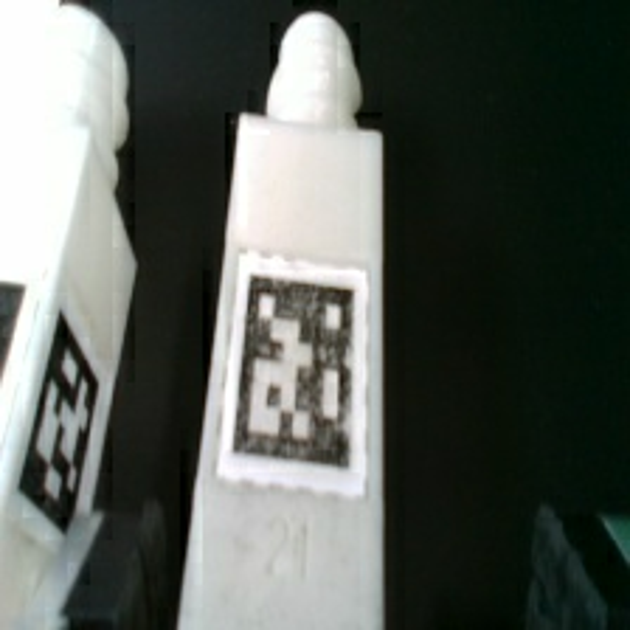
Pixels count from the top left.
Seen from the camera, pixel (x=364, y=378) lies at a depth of 77 millimetres.
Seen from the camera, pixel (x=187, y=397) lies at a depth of 107 millimetres.
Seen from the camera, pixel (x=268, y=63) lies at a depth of 140 millimetres.
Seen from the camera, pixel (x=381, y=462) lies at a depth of 73 millimetres.
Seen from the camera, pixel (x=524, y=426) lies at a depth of 109 millimetres.
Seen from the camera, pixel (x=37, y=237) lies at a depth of 85 millimetres.
